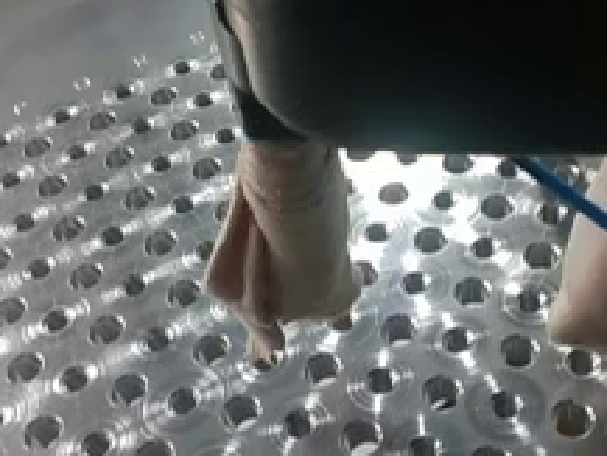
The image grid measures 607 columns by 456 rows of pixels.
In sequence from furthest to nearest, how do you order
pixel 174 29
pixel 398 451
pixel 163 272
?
pixel 174 29 → pixel 163 272 → pixel 398 451

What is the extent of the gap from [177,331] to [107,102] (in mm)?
100

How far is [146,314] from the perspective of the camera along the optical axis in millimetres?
217

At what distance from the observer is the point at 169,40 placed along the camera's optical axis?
0.978 ft

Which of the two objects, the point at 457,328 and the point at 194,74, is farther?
the point at 194,74

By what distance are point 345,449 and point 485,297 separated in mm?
50

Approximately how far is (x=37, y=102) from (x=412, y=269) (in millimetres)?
146

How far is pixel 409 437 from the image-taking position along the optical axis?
0.583 ft

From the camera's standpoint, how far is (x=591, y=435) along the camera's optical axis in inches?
6.63

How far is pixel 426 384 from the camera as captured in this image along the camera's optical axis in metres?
0.185

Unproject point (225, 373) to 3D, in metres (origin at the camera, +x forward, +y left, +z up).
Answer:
(0.200, 0.018, -0.034)

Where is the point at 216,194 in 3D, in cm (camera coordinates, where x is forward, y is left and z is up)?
(24.2, 2.4, 0.9)

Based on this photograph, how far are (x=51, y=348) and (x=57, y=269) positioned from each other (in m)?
0.026

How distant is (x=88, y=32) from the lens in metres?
0.310

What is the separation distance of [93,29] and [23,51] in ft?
0.080

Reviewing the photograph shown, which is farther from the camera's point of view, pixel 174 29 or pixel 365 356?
pixel 174 29

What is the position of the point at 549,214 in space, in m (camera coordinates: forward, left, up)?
(0.211, -0.063, 0.004)

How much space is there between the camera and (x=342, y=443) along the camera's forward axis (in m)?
0.181

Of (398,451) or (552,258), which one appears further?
(552,258)

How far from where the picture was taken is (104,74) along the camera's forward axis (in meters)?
0.292

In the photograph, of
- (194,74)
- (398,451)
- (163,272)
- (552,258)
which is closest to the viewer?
(398,451)

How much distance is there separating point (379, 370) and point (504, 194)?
61mm

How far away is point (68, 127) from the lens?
27.6cm
